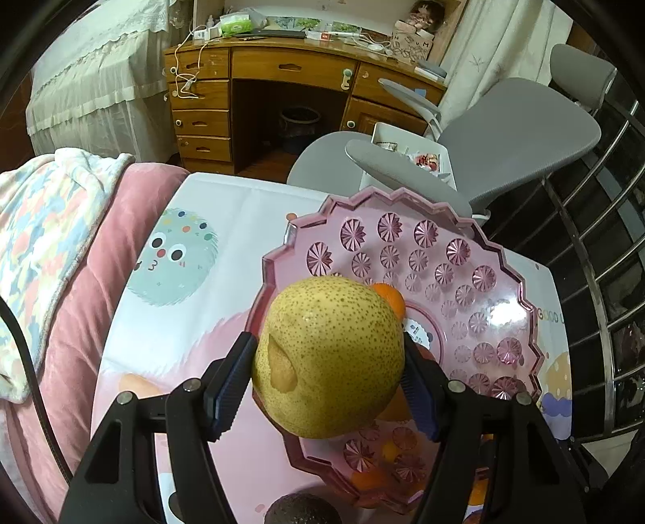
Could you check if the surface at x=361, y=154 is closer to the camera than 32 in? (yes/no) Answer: yes
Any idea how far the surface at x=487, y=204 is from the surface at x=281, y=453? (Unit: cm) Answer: 53.2 cm
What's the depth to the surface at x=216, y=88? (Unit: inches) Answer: 30.2 in
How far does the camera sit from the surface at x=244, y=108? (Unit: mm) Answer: 976 mm
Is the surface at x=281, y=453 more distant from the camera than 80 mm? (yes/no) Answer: yes
